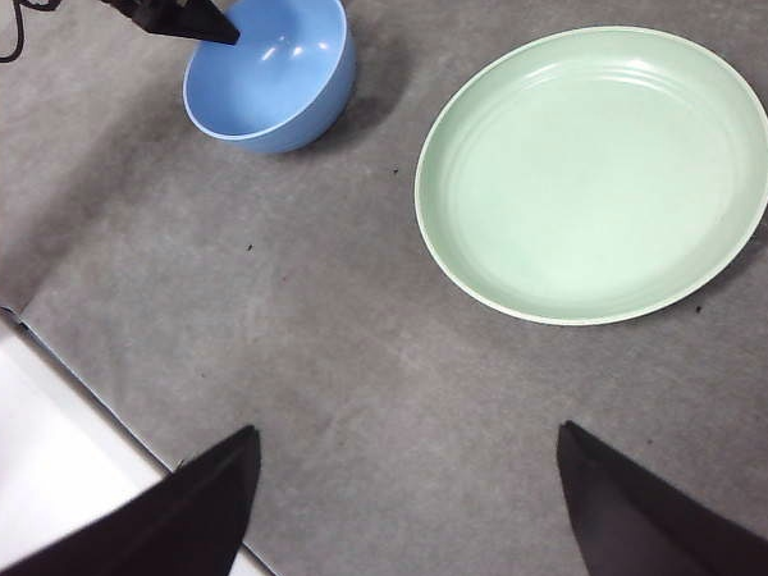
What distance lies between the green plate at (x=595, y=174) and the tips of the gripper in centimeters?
28.6cm
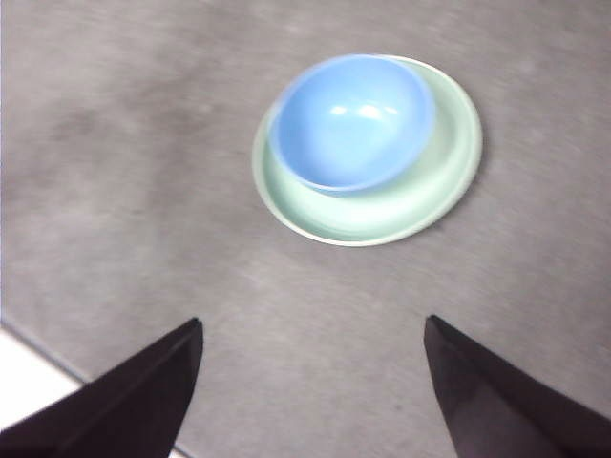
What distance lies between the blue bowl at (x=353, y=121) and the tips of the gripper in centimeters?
34.2cm
